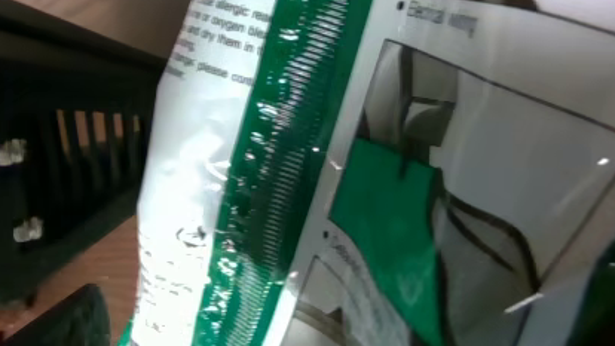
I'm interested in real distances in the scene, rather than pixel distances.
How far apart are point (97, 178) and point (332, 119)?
2.44 inches

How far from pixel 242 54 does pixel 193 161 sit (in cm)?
2.7

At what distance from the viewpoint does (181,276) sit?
0.12m

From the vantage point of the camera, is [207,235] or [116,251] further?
[116,251]

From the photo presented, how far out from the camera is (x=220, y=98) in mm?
103

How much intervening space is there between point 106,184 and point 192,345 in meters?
0.05

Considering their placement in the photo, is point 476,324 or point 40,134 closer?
point 476,324

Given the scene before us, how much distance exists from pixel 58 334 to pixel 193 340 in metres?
0.05

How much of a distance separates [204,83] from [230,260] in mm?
41

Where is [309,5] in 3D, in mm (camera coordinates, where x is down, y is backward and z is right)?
(-33, -94, 0)

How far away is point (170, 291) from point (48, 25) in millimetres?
73

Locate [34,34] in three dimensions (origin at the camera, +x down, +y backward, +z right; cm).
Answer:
(-3.3, -10.9, -6.6)

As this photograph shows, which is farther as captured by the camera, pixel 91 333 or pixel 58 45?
pixel 58 45

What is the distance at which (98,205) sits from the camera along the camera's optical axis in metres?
0.12

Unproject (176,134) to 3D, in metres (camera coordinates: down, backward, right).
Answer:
(-0.009, -0.110, -0.031)

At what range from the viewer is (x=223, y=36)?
0.10 m

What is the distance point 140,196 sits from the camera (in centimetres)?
12.4

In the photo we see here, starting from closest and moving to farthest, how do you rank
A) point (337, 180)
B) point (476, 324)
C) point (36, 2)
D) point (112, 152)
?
1. point (476, 324)
2. point (337, 180)
3. point (112, 152)
4. point (36, 2)

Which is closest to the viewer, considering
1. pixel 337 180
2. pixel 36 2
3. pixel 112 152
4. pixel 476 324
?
pixel 476 324

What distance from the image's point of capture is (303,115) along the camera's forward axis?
3.91 inches

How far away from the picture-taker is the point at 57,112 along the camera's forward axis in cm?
10.3

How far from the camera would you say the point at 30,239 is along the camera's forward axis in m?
0.11

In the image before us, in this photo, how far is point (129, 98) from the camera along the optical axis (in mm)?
113
